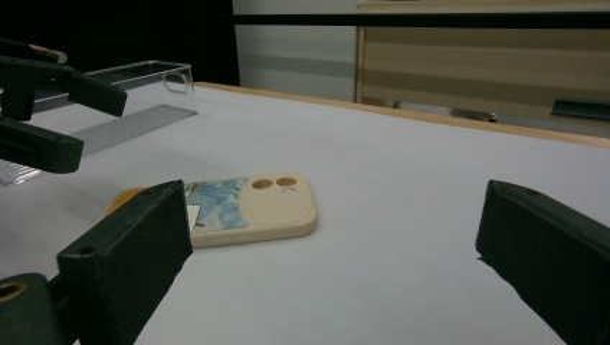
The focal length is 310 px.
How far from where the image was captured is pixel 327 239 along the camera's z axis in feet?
0.752

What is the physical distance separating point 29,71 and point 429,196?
32.7 cm

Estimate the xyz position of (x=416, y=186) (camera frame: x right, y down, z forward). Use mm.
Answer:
(104, 12, 288)

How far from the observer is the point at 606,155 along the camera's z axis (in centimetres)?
32.6

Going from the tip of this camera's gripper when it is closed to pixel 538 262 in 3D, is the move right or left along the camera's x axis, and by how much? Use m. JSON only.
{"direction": "right", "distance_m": 0.046}

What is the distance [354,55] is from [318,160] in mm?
1288

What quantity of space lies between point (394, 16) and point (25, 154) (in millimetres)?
1119

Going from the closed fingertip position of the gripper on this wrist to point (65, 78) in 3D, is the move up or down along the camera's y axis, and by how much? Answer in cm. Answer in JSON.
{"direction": "up", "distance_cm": 8.3}

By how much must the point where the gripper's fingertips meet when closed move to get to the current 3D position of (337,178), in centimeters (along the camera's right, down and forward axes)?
(2.4, -0.3, 19.1)

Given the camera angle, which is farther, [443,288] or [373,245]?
[373,245]

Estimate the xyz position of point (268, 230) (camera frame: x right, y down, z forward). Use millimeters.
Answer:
(-25, 41, 225)

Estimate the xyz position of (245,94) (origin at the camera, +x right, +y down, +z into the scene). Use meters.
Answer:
(-0.109, -0.149, 0.587)

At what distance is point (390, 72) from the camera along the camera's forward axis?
1.463m

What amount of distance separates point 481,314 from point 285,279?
0.372 ft

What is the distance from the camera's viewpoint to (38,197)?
293 millimetres

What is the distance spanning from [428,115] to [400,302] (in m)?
0.394

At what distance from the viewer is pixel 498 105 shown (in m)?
1.297

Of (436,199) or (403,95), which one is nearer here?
(436,199)

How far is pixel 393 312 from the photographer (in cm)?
17.4

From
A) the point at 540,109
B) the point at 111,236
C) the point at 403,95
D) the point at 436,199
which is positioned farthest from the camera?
the point at 403,95

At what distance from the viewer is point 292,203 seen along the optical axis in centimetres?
25.0

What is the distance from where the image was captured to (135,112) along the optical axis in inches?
16.31

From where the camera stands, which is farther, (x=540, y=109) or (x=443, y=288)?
(x=540, y=109)

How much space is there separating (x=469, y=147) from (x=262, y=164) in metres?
0.234

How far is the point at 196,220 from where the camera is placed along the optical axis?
23.2 centimetres

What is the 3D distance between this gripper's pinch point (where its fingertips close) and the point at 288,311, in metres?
0.097

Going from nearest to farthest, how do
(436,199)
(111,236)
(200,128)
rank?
(111,236) → (436,199) → (200,128)
